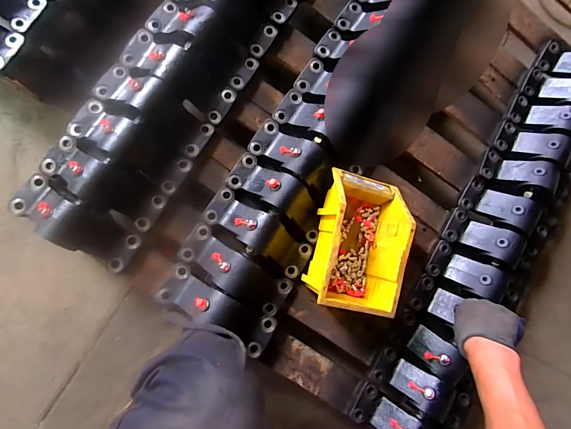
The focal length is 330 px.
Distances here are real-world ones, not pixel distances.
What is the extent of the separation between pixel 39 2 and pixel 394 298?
2.791 feet

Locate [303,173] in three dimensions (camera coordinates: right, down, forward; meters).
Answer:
(0.033, -0.076, 0.619)

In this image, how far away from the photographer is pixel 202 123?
65.4cm

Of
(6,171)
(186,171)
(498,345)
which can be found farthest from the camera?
(6,171)

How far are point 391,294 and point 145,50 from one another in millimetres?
652

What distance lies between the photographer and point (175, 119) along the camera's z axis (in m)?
0.63

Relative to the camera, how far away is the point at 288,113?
2.263 ft

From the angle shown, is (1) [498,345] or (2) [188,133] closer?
(1) [498,345]

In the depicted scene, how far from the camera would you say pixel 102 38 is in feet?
2.68

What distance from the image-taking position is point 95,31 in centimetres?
79.1

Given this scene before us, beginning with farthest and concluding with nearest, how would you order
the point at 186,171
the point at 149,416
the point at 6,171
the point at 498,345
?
the point at 6,171, the point at 186,171, the point at 498,345, the point at 149,416

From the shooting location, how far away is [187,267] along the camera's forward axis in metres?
0.62

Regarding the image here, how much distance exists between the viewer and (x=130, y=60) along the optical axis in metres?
0.65

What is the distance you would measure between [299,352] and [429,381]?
0.826 feet

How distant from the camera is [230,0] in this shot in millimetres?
644

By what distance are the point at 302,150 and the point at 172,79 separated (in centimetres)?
26.8

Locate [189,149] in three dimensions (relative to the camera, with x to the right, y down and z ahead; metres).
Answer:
(-0.187, -0.126, 0.645)

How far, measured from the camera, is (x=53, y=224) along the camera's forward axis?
526mm

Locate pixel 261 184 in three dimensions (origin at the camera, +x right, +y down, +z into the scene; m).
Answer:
(-0.046, -0.057, 0.639)

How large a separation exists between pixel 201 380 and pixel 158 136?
1.502ft

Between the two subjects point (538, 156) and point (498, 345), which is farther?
point (538, 156)

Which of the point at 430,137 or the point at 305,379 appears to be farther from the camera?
the point at 430,137
